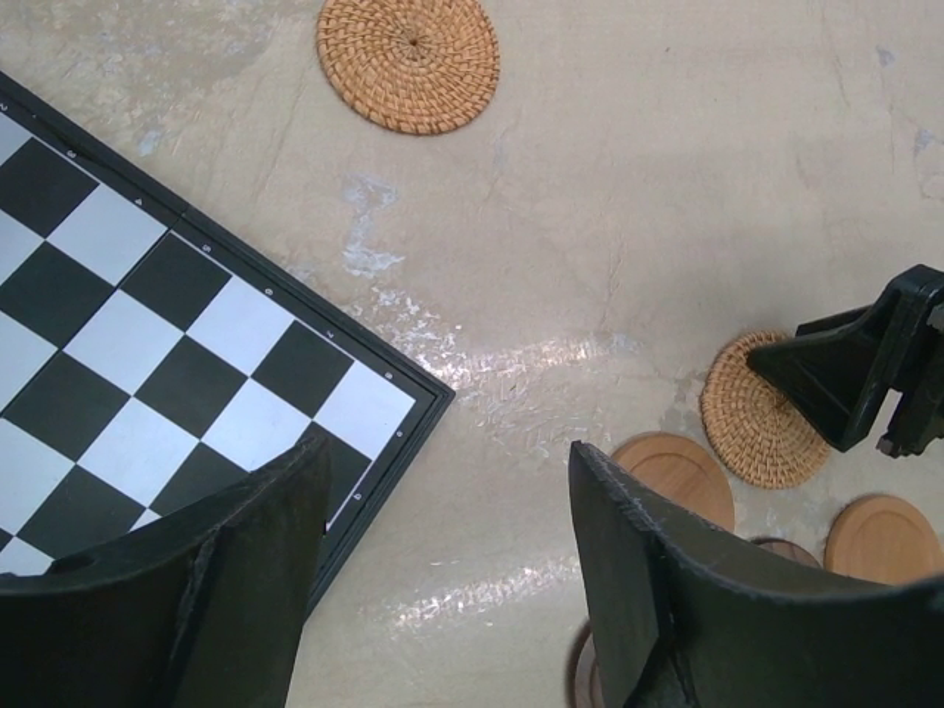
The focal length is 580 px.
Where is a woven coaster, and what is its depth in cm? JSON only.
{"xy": [410, 62], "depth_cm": 33.2}
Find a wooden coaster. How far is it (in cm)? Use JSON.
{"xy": [673, 465], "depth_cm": 33.5}
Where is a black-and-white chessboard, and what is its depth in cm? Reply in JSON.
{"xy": [168, 362], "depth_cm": 26.2}
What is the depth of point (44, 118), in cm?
26.3
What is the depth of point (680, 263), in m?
0.363
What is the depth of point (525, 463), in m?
0.319
